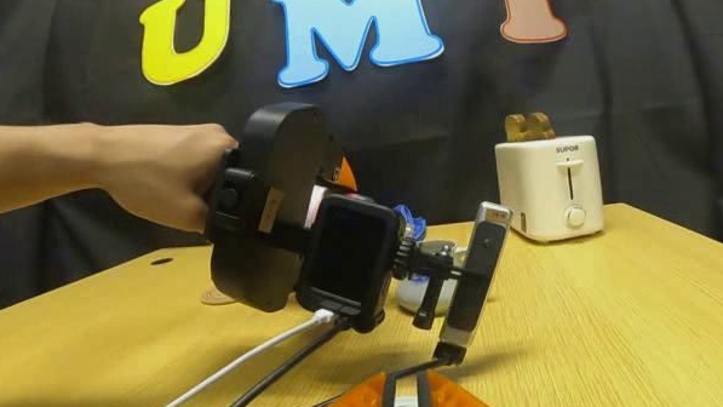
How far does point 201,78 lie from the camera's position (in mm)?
790

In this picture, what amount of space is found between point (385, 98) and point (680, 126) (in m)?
0.603

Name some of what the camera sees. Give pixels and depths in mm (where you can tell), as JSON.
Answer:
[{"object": "small tan disc", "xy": [216, 294]}, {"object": "cream toaster", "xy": [551, 185], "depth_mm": 478}]

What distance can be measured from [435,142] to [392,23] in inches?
11.66

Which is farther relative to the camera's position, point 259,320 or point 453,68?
point 453,68

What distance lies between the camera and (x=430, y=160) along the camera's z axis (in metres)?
0.733

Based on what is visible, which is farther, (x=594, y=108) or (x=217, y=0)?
(x=217, y=0)

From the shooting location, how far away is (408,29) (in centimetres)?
70.8

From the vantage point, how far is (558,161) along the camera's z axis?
0.470 m

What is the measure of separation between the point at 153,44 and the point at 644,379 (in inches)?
43.81

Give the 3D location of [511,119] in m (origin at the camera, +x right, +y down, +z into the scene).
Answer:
(0.246, -0.160, 0.593)

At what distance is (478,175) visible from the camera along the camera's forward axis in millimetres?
721

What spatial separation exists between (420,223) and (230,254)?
1.791 ft

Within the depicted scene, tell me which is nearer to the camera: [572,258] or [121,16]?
[572,258]

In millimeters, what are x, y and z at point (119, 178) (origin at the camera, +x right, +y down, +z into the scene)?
(-146, -17, 198)

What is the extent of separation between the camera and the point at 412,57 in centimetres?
71.3

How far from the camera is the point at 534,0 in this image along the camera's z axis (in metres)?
0.661

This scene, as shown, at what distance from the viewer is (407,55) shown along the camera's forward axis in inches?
28.12
